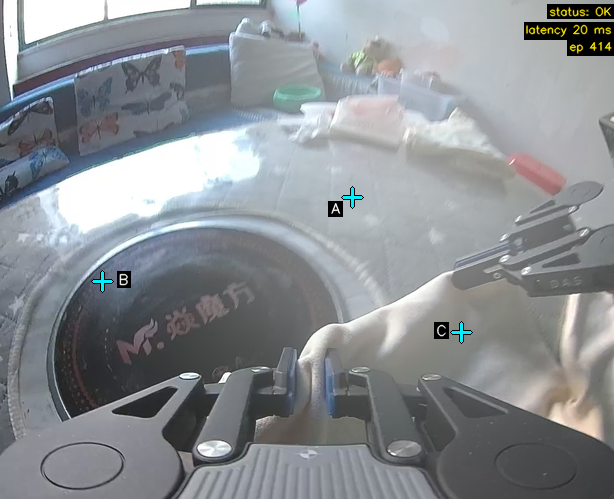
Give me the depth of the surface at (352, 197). 37.0 centimeters.
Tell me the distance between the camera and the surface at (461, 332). 21.0 centimeters.
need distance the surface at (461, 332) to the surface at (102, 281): 29.4 centimeters.
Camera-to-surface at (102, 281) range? 24.3 centimeters.
